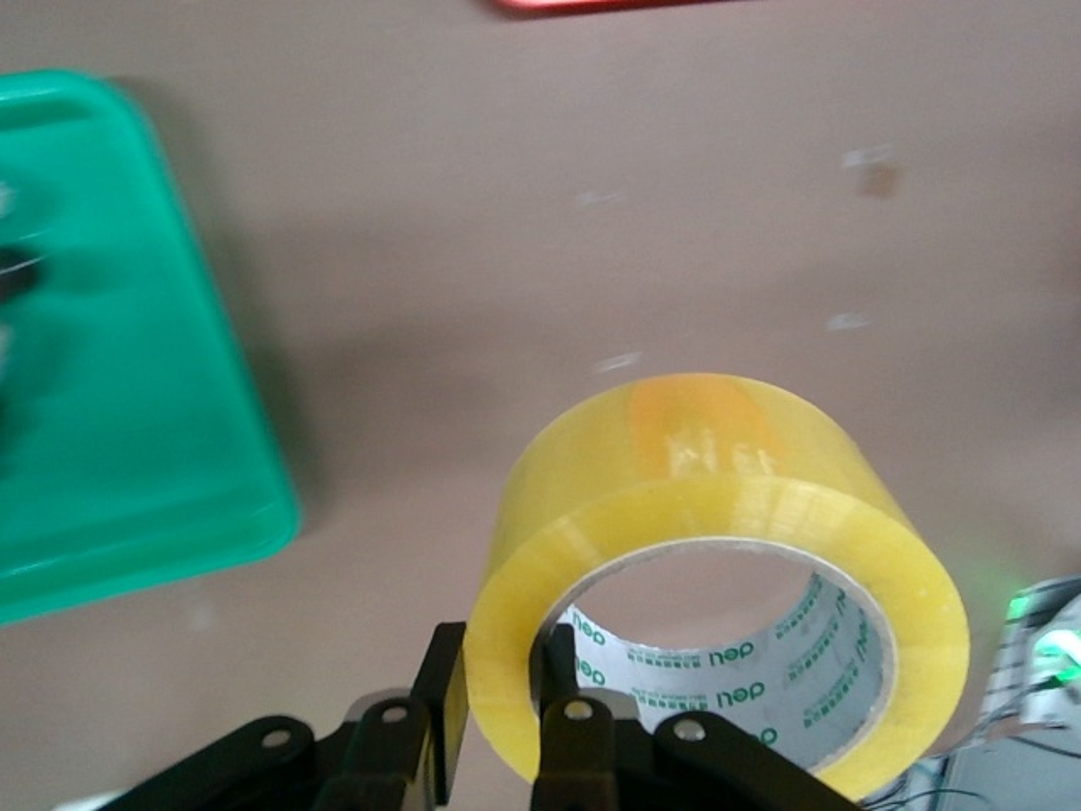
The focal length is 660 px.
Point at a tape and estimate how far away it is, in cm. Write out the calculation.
Location: (662, 465)
Edges: (488, 568), (958, 597)
Size in the image = √((958 - 488)² + (597 - 568)²) = 471 px
Real size ≈ 9.2 cm
Distance = focal length · real size / size in the image = 660 · 9.2 / 471 = 12.9 cm
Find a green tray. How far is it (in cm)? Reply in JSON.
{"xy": [144, 477], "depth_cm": 47.8}
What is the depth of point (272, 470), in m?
0.468
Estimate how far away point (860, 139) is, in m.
0.489
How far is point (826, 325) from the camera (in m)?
0.551
